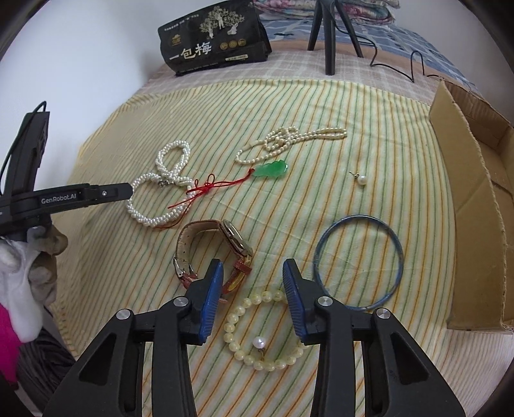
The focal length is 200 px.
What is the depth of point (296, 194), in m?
0.156
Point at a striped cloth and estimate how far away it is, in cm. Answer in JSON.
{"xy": [321, 109], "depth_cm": 19.6}
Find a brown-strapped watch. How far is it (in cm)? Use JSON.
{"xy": [212, 250], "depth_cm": 15.2}
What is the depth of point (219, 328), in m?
0.124
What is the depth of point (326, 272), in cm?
12.5
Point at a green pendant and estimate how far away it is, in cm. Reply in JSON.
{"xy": [271, 169], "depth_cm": 16.8}
